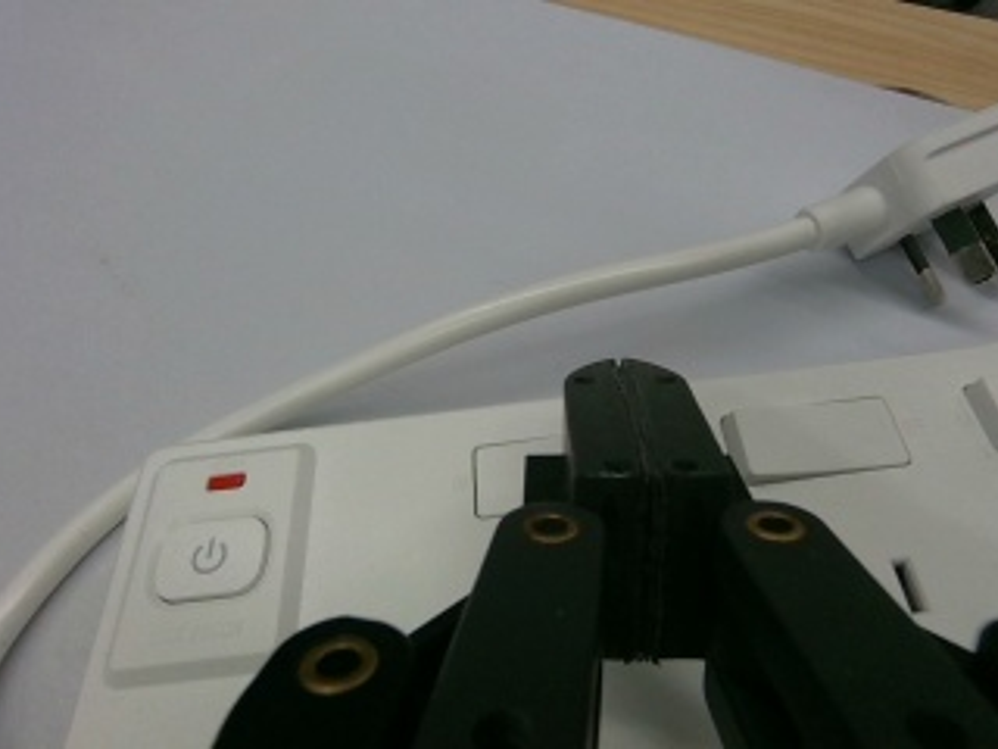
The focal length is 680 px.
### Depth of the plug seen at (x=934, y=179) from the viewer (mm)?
142

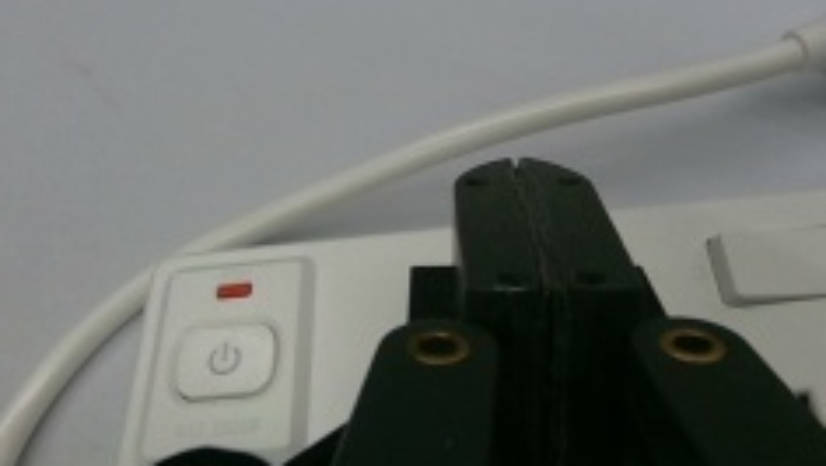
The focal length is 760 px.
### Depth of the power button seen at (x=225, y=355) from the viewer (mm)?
134

